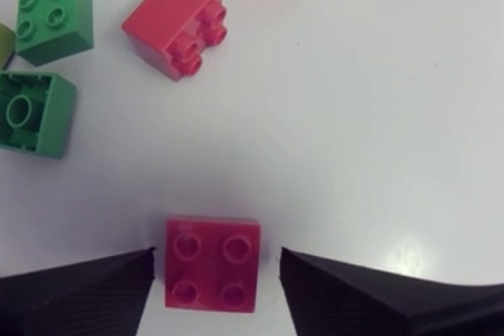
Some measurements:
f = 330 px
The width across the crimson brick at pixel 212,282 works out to 3 centimetres.
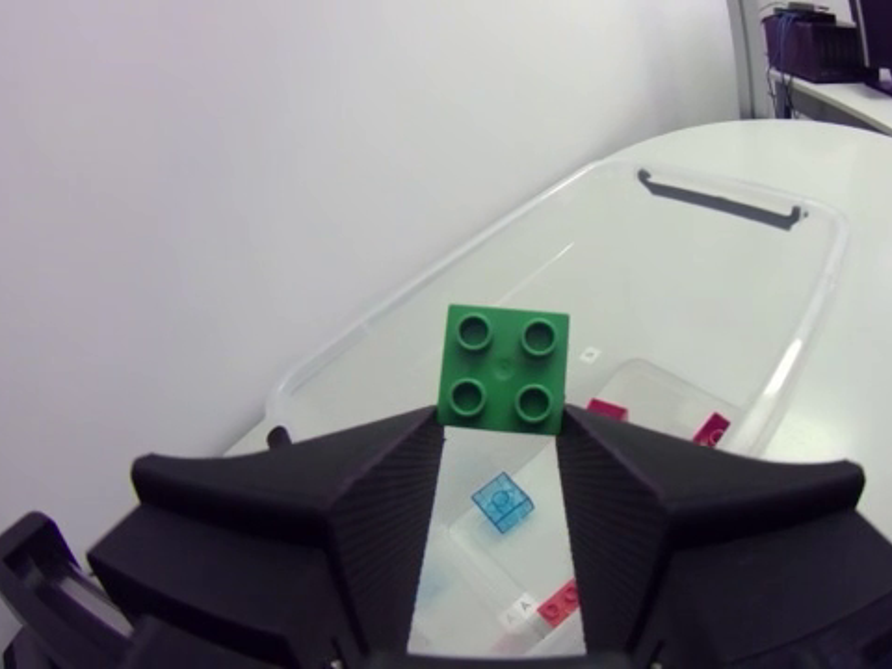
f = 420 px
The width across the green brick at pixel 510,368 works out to 3 centimetres.
